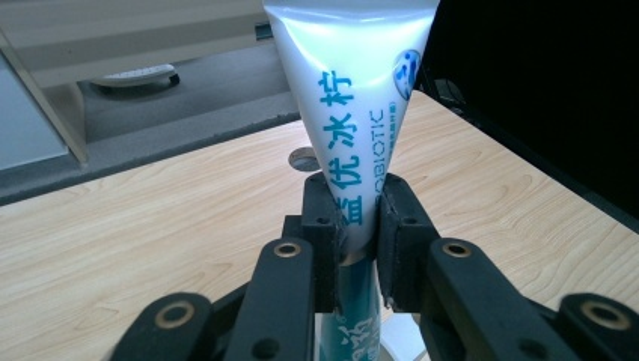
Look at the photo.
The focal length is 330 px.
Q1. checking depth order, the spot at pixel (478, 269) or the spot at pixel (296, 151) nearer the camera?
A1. The spot at pixel (478, 269).

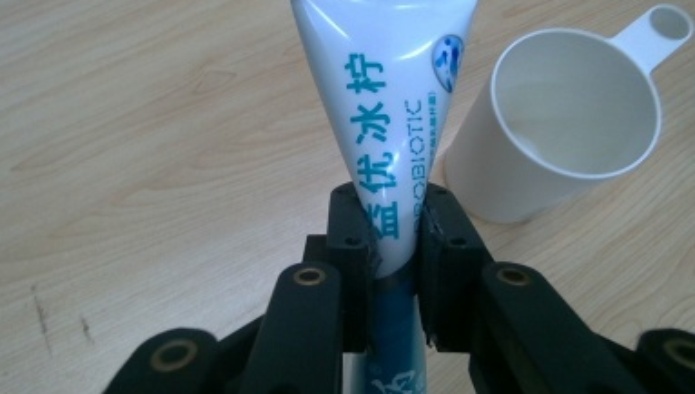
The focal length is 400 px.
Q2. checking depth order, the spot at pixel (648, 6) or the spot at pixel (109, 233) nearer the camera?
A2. The spot at pixel (109, 233).

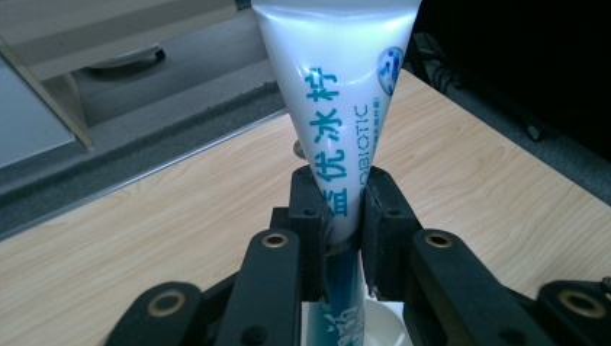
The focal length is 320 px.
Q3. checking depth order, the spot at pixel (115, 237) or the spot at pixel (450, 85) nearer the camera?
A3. The spot at pixel (115, 237).

